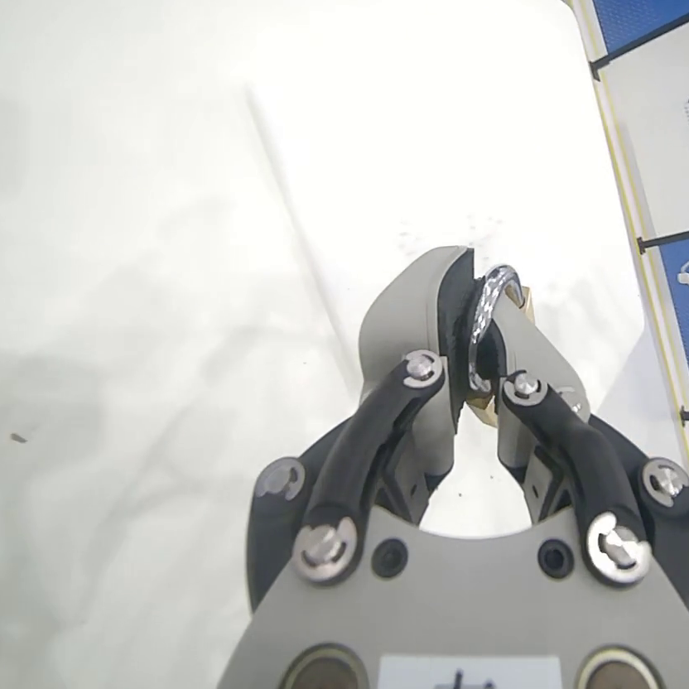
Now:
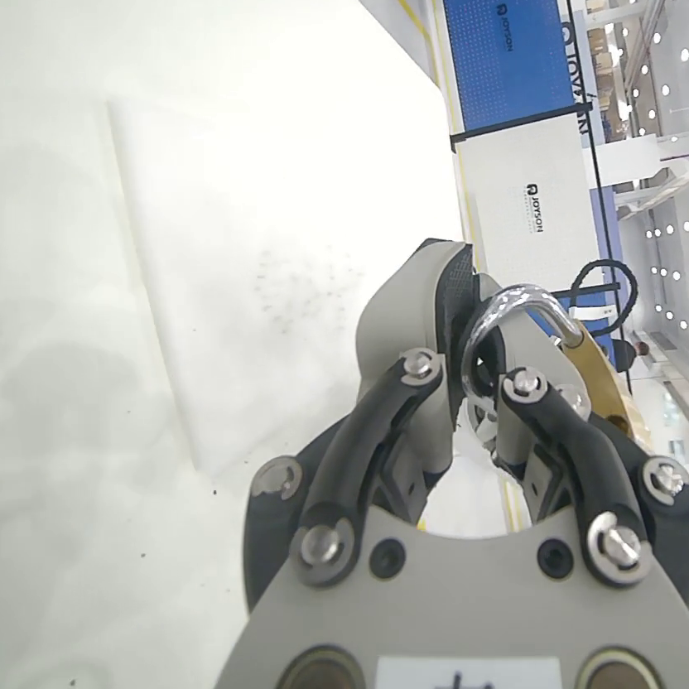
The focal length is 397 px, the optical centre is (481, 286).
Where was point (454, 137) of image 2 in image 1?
[595, 64]
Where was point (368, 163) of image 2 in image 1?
[497, 106]
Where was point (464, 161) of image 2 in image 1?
[610, 88]
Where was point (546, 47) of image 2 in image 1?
out of view
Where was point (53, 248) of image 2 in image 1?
[224, 232]
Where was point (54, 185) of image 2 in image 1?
[215, 177]
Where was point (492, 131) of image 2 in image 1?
[640, 45]
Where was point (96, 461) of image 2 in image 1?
[284, 408]
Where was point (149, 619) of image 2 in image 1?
hidden
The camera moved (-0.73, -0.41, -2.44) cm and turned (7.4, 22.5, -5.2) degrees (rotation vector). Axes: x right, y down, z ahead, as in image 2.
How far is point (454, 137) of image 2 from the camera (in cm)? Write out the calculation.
Match in image 1: (595, 64)
Lens distortion: small
With the camera's turn undone = (595, 64) rotated by (-7.4, -22.5, 5.2) degrees = (450, 138)
Disparity in x = 450 - 454 = -4 px, too small to triangulate
Estimated depth ≈ 365.3 cm
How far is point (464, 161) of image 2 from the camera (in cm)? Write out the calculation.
Match in image 1: (610, 88)
Lens distortion: small
With the camera's turn undone = (610, 88) rotated by (-7.4, -22.5, 5.2) degrees = (461, 161)
Disparity in x = 461 - 464 = -3 px, too small to triangulate
Estimated depth ≈ 367.9 cm
